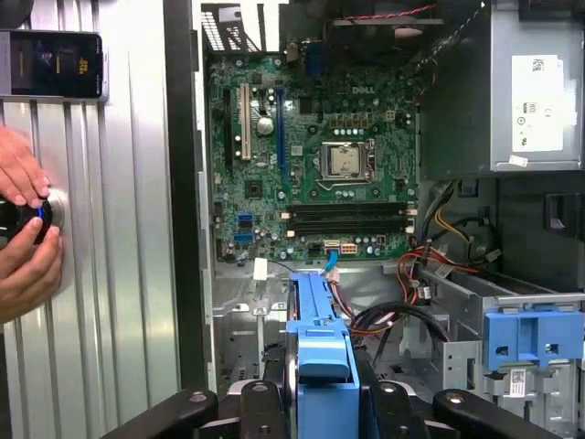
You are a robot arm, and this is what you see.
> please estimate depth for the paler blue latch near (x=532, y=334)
30.0 cm
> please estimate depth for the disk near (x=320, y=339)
13.5 cm
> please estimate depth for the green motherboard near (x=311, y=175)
42.9 cm
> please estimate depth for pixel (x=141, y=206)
44.6 cm
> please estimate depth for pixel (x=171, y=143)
26.9 cm
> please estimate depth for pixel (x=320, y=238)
43.3 cm
